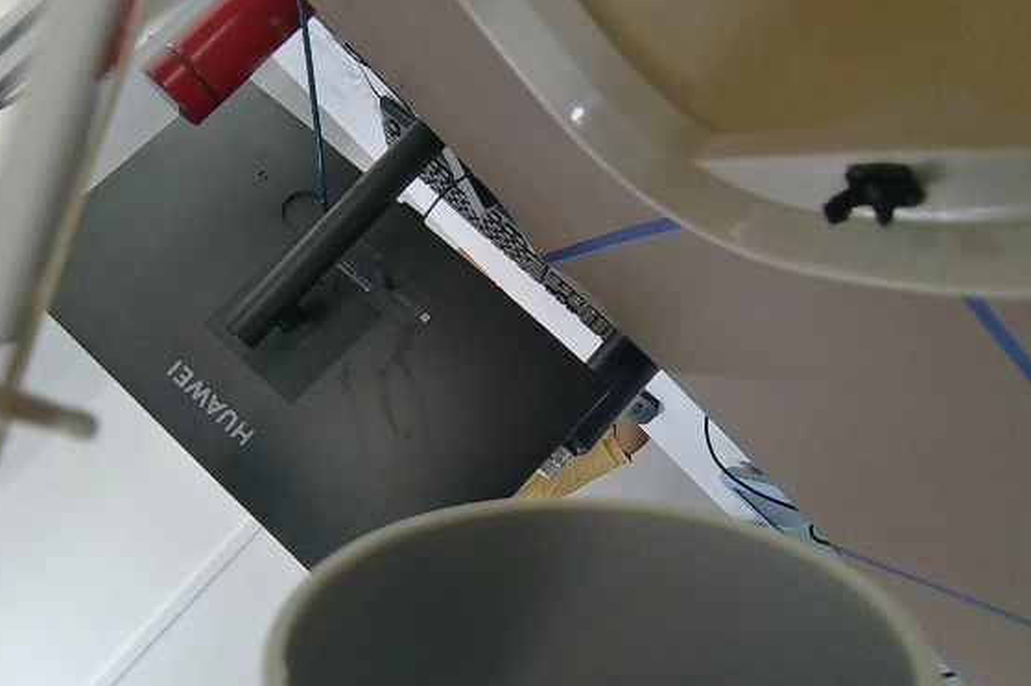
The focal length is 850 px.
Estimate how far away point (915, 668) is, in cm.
11.0
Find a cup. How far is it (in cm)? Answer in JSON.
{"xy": [559, 661], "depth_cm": 15.2}
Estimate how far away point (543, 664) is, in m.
0.15
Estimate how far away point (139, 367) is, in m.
0.81
